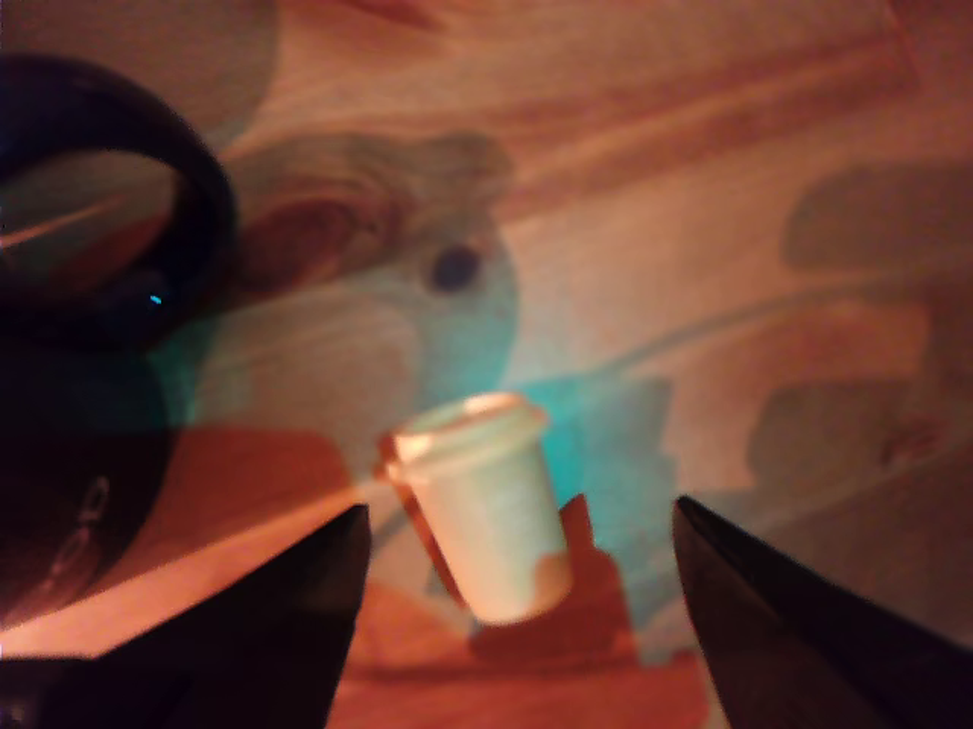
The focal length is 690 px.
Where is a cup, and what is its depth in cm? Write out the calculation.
Location: (467, 454)
Opposite edges: (461, 402), (495, 622)
Apparent span = √((495 − 461)² + (622 − 402)²) = 223 px
Actual span ≈ 5.2 cm
Depth = focal length × actual span ÷ apparent span = 690 × 5.2 ÷ 223 = 16.1 cm
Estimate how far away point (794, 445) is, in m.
0.180
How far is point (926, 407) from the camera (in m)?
0.186
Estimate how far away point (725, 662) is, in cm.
10.8
